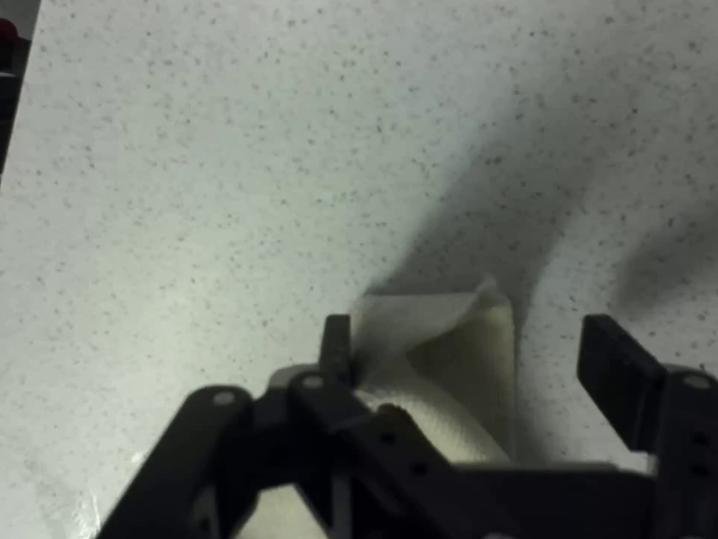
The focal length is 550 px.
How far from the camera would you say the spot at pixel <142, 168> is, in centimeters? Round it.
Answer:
19 centimeters.
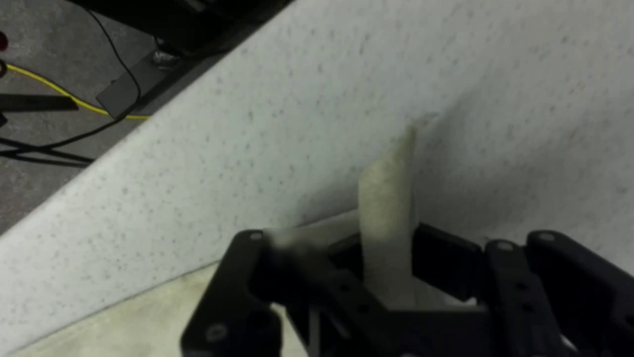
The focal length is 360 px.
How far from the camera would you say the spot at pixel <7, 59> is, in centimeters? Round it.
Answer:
96 centimeters.
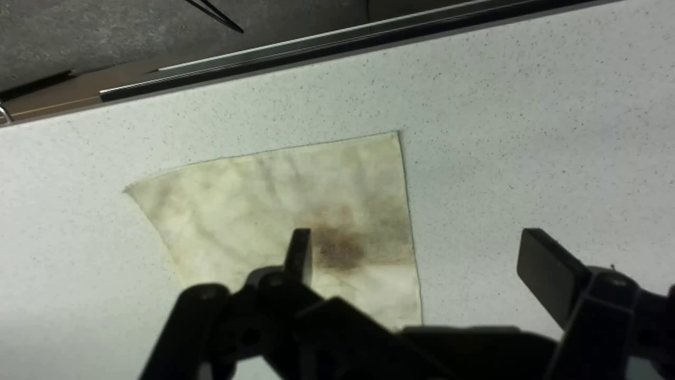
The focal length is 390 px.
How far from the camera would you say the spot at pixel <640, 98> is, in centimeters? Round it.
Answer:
34 centimeters.
